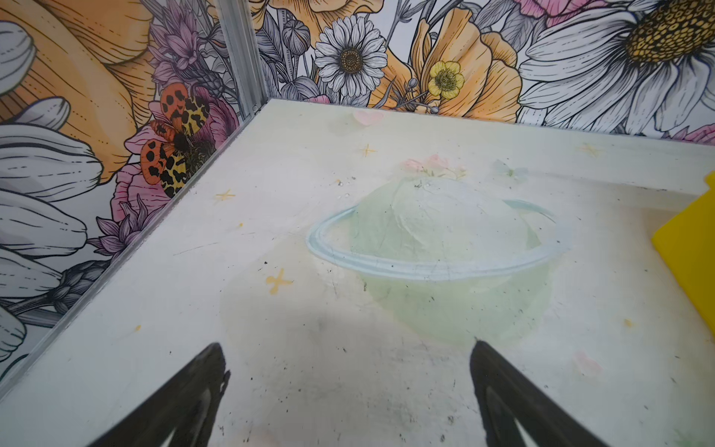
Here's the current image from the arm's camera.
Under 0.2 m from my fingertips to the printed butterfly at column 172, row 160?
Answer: no
